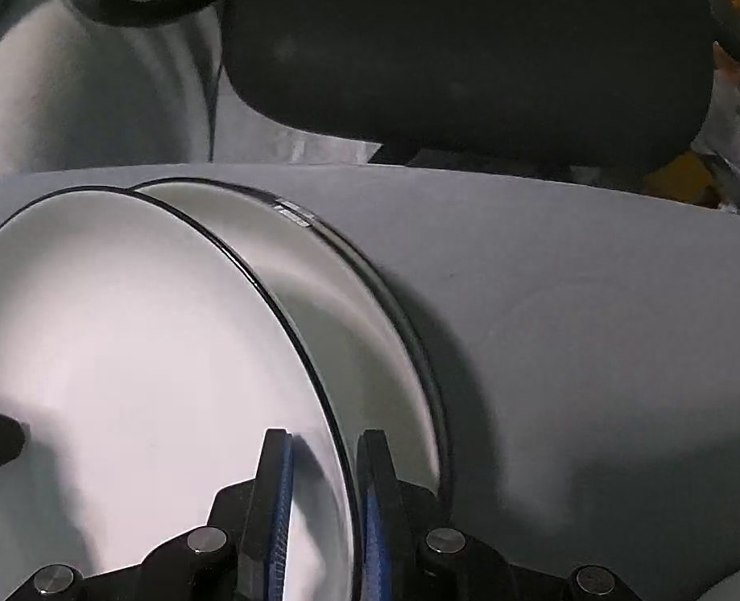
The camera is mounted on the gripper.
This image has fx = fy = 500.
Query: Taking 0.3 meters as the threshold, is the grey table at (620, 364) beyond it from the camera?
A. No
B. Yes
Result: A. No
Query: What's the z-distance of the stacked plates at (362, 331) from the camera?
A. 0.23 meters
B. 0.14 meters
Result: B. 0.14 meters
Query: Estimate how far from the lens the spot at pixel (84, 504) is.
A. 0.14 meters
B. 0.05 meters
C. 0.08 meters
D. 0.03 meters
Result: A. 0.14 meters
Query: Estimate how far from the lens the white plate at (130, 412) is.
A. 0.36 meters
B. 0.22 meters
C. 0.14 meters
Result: C. 0.14 meters
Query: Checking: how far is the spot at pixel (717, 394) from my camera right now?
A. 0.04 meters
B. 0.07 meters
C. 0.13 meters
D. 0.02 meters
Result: C. 0.13 meters
